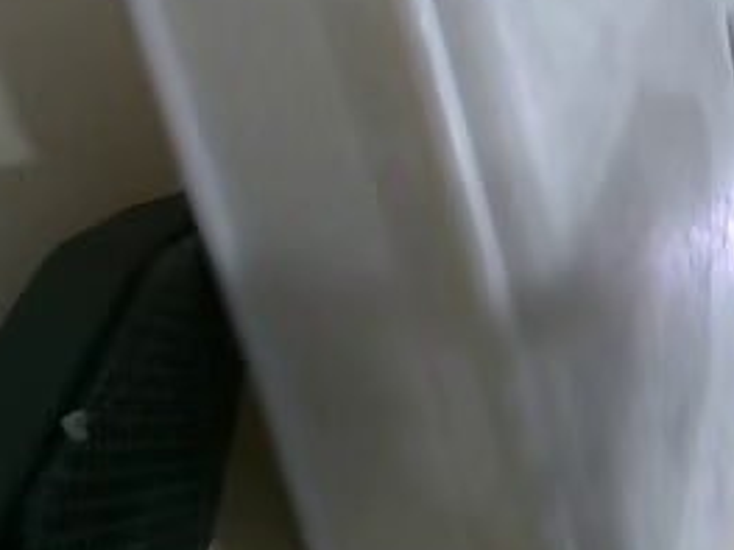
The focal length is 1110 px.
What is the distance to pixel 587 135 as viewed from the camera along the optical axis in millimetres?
81

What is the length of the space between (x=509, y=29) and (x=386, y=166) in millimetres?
12

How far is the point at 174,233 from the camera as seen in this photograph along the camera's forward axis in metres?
0.082

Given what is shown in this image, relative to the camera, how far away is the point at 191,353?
0.083 metres

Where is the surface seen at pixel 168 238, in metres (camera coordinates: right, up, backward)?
(-0.014, 0.003, -0.081)

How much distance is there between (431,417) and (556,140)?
2.1cm

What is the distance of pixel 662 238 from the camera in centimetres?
9.3

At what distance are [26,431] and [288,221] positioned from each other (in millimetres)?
21

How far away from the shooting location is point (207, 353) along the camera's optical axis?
87 millimetres

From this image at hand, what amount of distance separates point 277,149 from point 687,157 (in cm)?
4.7

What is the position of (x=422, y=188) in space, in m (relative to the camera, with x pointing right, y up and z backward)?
(0.004, 0.006, -0.071)

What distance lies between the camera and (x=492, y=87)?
71mm

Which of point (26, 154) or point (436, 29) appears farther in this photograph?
point (26, 154)

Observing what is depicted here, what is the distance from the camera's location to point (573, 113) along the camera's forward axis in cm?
7.9

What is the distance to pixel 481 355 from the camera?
73mm

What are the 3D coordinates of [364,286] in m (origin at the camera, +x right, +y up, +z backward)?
(0.000, -0.001, -0.076)

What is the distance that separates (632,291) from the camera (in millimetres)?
84

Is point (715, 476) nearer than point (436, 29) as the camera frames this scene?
No
